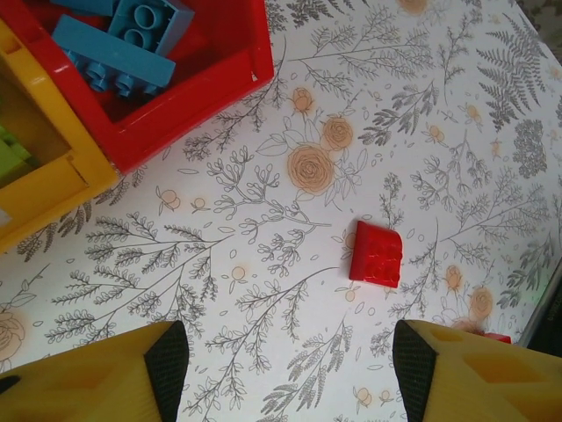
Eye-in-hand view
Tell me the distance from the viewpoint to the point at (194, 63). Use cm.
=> 24.3 cm
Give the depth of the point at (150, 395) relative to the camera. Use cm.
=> 7.1 cm
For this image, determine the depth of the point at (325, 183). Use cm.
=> 27.0 cm
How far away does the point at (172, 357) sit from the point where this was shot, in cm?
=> 8.3 cm
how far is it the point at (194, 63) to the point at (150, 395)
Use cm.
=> 22.7 cm
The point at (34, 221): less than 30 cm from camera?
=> Yep
